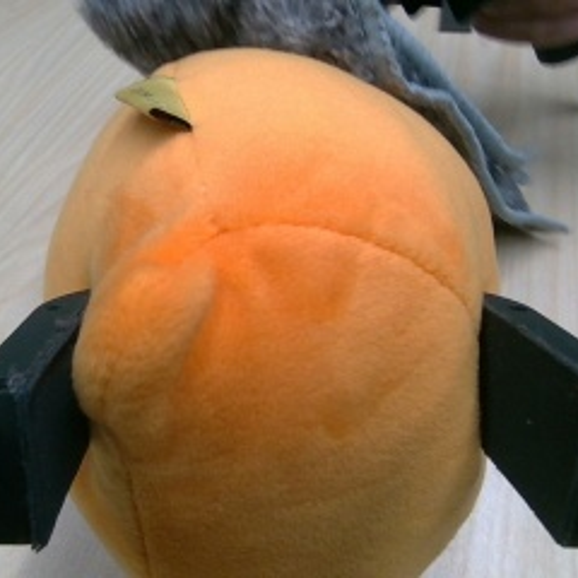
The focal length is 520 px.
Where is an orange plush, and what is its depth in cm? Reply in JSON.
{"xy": [275, 234], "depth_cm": 6.9}
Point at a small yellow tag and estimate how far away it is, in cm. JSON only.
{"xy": [150, 95], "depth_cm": 8.0}
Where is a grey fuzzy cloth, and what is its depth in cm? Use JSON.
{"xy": [345, 32], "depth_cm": 14.7}
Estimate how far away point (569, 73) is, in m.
0.297
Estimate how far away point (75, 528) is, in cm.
15.3
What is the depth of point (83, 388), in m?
0.071
